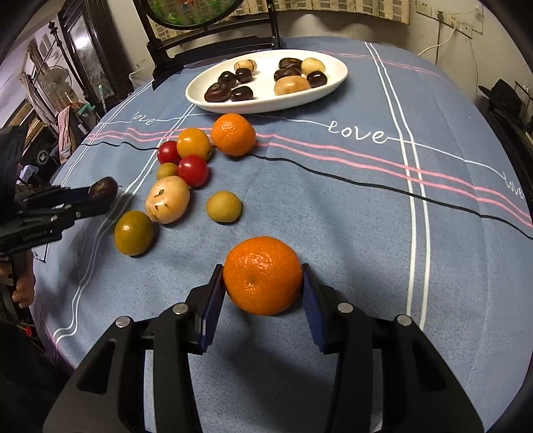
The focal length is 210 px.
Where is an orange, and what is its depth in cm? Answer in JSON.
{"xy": [262, 274], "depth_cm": 9.8}
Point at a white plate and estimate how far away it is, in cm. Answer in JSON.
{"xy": [265, 101], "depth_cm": 19.4}
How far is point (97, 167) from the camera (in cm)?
27.0
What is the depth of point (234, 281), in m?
0.101
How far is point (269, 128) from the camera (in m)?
0.218
